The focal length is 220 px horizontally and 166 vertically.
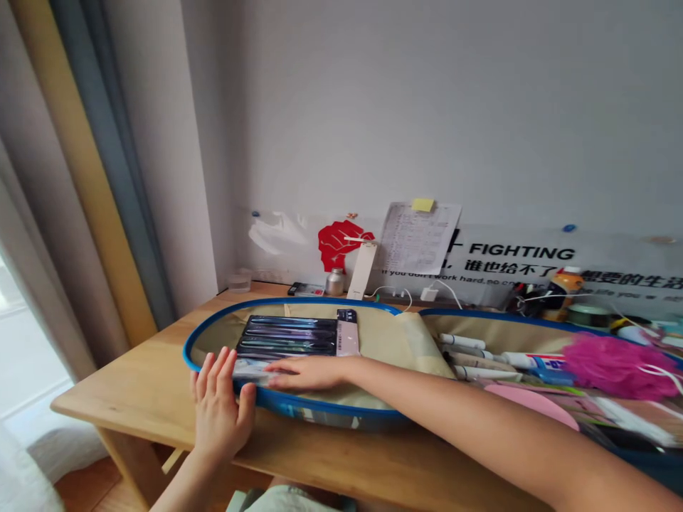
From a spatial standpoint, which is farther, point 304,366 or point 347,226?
point 347,226

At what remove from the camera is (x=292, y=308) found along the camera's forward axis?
0.544 meters

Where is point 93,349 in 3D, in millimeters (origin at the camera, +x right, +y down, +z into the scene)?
(-685, 345, 529)

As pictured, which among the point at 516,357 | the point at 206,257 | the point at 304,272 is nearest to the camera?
the point at 516,357

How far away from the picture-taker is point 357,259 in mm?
791

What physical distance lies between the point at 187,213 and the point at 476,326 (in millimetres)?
859

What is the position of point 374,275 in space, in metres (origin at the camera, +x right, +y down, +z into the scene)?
(0.119, 0.099, 0.854)

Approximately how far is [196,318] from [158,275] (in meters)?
0.262

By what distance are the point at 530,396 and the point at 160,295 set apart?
950mm

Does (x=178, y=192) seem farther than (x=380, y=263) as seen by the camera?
No

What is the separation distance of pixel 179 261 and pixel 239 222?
0.281 m

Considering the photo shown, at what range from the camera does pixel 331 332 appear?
1.623 ft

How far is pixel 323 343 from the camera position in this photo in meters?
0.449

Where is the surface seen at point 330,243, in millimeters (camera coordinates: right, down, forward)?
(-43, -59, 801)

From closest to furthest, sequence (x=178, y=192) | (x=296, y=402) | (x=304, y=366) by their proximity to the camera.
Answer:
(x=296, y=402)
(x=304, y=366)
(x=178, y=192)

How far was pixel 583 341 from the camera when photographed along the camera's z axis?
1.622 feet

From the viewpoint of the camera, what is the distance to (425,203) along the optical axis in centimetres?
71.6

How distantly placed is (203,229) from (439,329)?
738mm

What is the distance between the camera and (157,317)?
0.689 metres

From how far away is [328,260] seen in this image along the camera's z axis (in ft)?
2.727

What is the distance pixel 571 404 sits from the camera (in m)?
0.376

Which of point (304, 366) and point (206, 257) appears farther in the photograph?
point (206, 257)

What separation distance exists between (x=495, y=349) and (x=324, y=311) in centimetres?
40.5
